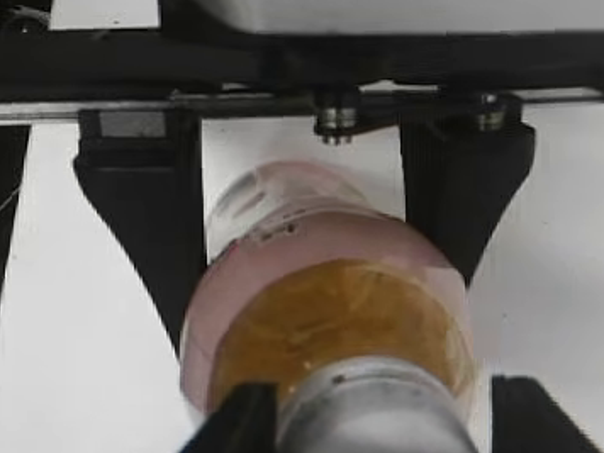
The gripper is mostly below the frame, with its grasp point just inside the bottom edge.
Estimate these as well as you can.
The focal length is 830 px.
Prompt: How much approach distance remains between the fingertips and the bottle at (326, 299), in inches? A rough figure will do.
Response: Roughly 1 inch.

